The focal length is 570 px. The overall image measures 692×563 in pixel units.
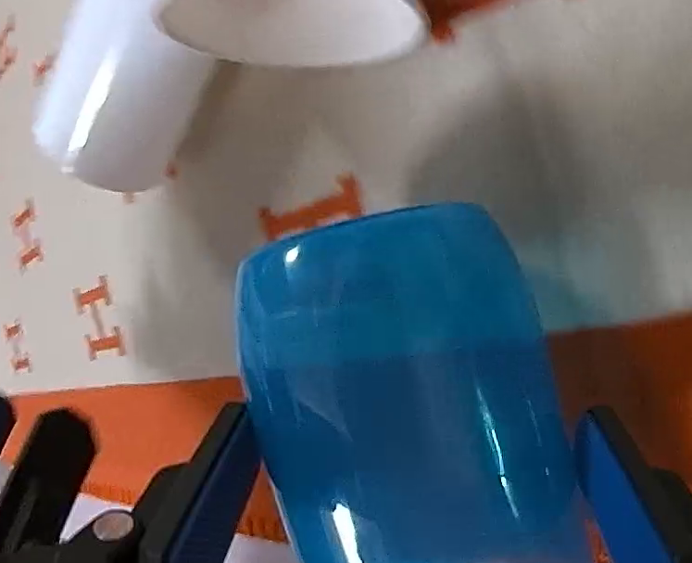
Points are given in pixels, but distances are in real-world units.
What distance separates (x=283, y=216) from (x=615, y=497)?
0.141 meters

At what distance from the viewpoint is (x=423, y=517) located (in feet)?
0.333

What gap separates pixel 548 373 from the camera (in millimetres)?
114

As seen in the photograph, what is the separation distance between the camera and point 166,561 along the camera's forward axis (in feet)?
0.246

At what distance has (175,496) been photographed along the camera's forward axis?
89 millimetres

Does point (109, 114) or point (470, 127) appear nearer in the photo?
point (470, 127)

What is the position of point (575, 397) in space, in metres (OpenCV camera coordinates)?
(0.062, 0.032, 0.142)

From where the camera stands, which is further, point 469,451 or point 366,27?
point 366,27

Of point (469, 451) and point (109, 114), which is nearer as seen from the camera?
point (469, 451)

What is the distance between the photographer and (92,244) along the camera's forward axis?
0.939 feet

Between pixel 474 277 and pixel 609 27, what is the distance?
2.92 inches

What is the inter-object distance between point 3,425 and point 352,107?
0.630 ft

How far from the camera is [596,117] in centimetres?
12.6

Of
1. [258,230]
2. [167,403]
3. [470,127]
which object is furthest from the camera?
[167,403]

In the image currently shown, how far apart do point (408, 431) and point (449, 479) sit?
1.2 cm

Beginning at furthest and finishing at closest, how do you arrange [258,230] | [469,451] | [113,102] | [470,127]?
[258,230] > [113,102] > [470,127] > [469,451]

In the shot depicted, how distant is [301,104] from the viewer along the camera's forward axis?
182 mm

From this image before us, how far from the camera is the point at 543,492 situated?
0.340 feet

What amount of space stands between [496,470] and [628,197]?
74 mm

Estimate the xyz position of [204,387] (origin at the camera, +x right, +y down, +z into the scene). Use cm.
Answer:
(-6.3, 4.6, 24.3)

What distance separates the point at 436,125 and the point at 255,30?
61mm

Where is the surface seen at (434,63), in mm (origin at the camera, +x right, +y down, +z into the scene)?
(24, -61, 150)

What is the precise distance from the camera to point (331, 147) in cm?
17.7
